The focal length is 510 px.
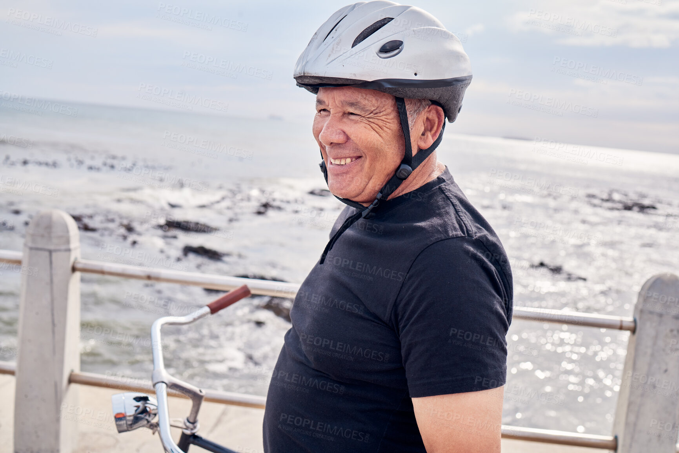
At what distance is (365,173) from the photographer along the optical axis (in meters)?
1.56

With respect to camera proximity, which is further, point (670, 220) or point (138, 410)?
point (670, 220)

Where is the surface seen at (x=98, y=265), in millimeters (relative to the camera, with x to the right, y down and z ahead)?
(-1420, 229, 2990)

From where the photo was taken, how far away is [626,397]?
273cm

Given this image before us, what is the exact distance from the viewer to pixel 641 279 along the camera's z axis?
18.6 metres

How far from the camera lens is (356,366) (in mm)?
1396

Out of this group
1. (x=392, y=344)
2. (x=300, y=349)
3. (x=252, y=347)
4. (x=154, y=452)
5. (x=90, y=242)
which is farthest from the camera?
(x=90, y=242)

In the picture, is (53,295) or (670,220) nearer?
(53,295)

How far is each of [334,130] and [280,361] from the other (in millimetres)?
790

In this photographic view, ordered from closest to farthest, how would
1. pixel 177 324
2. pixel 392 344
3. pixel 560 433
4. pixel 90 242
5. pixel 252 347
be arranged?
pixel 392 344, pixel 177 324, pixel 560 433, pixel 252 347, pixel 90 242

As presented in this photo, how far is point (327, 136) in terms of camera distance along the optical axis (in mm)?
1541

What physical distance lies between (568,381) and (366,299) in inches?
365

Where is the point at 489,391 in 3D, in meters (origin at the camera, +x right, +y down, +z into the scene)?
(0.34, 0.38, 1.16)

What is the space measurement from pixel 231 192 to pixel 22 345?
27.2m

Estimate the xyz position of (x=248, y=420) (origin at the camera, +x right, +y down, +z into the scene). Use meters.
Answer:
(-0.74, 1.58, 4.14)

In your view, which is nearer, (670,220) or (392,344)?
(392,344)

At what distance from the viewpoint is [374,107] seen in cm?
151

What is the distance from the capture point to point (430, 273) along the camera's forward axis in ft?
4.02

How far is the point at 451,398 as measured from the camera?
3.81 ft

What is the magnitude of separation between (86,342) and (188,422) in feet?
26.7

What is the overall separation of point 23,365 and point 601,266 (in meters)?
21.0

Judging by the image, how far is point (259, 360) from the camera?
8.59 meters

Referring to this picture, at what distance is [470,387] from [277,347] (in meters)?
8.28
